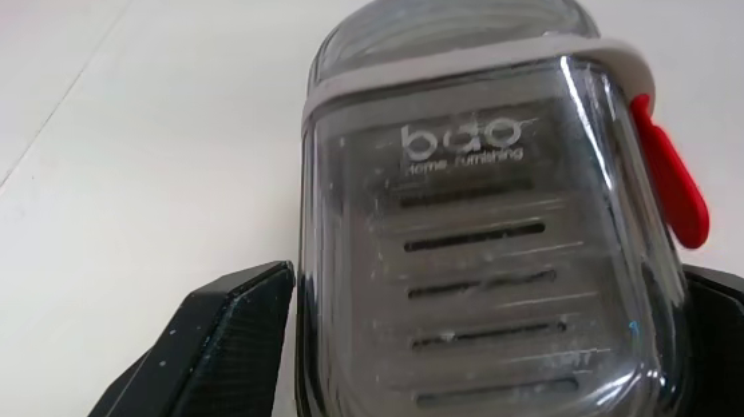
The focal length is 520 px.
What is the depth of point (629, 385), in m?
0.073
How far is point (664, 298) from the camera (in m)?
0.079
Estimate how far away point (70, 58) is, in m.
0.193
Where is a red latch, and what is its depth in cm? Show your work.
Pixel: (683, 202)
Edges: (631, 102), (702, 243)
Span in the image = √((702 - 631)² + (243 - 102)²) = 158 px
Actual span ≈ 3.1 cm
Distance = focal length × actual span / span in the image = 520 × 3.1 / 158 = 10.2 cm
